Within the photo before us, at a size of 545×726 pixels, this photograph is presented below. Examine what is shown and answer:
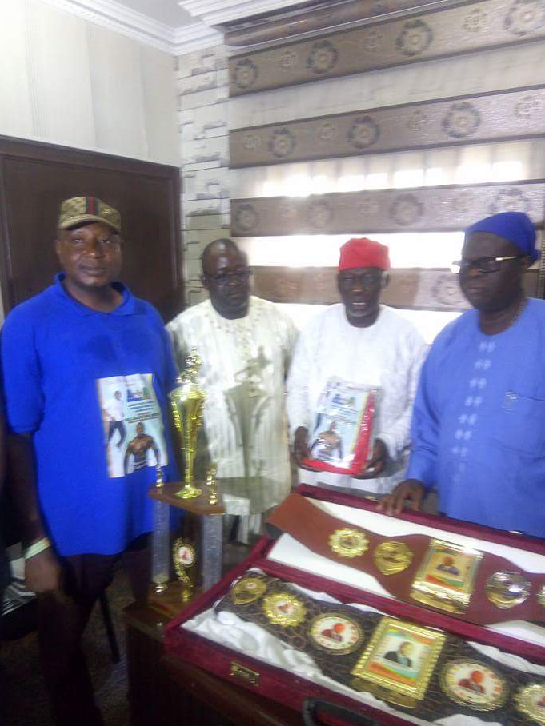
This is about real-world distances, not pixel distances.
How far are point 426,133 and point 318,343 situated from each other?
117 cm

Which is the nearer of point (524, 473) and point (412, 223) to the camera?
point (524, 473)

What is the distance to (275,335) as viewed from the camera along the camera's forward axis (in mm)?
2229

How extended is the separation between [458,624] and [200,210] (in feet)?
9.54

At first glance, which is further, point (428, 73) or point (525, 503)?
point (428, 73)

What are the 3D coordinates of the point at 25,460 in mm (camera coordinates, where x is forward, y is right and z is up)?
(1477, -746, -293)

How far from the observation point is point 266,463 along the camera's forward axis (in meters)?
2.21

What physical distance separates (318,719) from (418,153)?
7.77 feet

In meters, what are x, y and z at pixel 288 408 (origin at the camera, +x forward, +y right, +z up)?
(2.09, 0.07, -0.19)

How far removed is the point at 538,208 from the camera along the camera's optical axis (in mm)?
2161

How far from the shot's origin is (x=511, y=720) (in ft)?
2.52

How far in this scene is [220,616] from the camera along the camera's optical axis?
993mm

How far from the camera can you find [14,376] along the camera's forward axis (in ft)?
4.66

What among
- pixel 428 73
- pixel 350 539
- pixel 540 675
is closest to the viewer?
pixel 540 675

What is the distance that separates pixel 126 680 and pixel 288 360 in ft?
5.19

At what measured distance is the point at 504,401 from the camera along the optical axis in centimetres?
146

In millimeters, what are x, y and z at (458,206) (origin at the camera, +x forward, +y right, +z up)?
(2334, 870, 732)

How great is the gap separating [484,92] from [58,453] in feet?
7.51

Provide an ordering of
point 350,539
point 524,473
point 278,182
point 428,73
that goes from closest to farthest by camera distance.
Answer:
point 350,539 → point 524,473 → point 428,73 → point 278,182

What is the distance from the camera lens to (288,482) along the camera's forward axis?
2.30m

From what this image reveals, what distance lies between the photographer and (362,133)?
99.5 inches

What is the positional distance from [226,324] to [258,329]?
15cm

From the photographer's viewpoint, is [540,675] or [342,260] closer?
[540,675]
